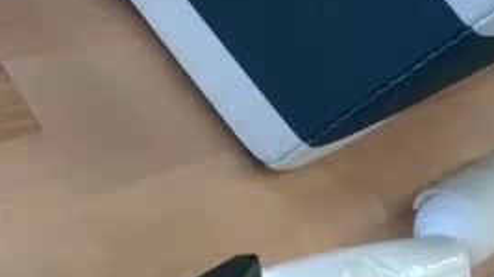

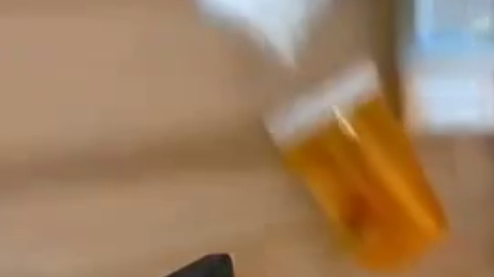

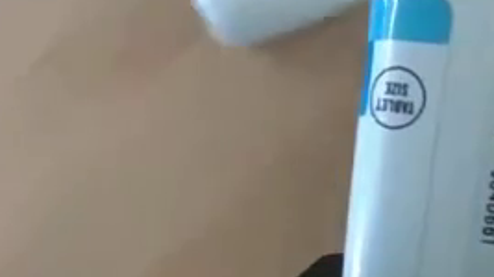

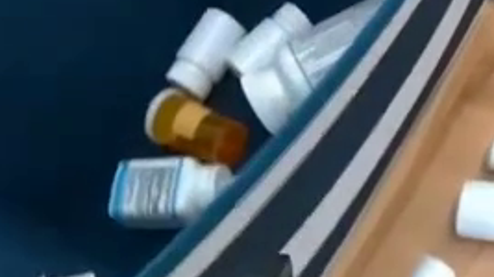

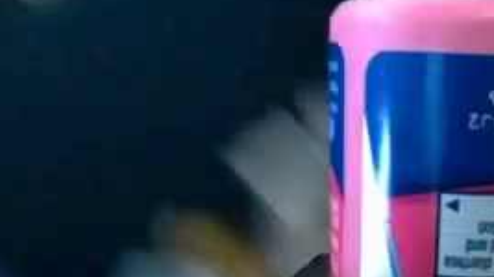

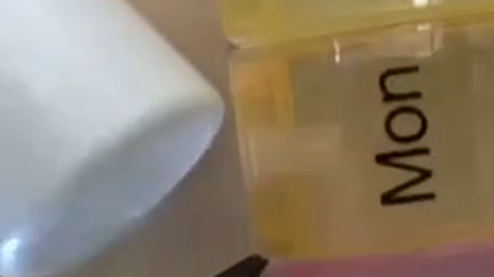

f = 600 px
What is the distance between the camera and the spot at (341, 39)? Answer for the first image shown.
It's about 15.3cm away.
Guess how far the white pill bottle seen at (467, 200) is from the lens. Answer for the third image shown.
7.5cm from the camera.
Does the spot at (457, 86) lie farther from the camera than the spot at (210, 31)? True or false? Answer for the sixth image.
false
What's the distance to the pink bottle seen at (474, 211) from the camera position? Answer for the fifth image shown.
I'd say 6.4cm.
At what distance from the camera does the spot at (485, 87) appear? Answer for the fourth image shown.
I'd estimate 45.1cm.
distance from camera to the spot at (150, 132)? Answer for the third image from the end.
Somewhere near 49.8cm.
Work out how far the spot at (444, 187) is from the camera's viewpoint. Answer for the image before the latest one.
About 6.4cm from the camera.
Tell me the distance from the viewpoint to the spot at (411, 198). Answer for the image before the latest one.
6.6cm.
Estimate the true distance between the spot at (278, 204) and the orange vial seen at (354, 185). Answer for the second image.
Roughly 4.0cm in a straight line.
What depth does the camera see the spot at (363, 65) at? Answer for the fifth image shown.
I'd estimate 6.8cm.
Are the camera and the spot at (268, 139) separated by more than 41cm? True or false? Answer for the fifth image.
true
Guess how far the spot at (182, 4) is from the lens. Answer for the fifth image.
The depth is 44.5cm.
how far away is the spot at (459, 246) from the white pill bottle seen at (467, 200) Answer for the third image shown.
About 0.6cm apart.
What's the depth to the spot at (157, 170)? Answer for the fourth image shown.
47.1cm from the camera.
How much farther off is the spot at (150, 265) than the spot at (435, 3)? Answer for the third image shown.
It's 14.3cm deeper.
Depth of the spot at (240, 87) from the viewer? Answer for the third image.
I'd say 20.9cm.
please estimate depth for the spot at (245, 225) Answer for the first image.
Roughly 17.5cm from the viewpoint.
